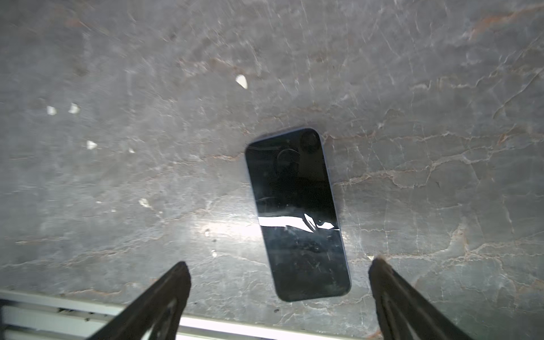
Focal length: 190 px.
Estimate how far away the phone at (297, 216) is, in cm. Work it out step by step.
Physical size: about 14.6 cm
Endpoints: (279, 133), (315, 298)
Apparent size = sqrt((315 - 279)^2 + (298 - 133)^2) = 169 px
Distance from the camera = focal length * physical size / apparent size = 190 * 14.6 / 169 = 16.4 cm
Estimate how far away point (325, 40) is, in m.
0.171
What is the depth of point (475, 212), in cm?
16.3
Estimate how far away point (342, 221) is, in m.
0.177
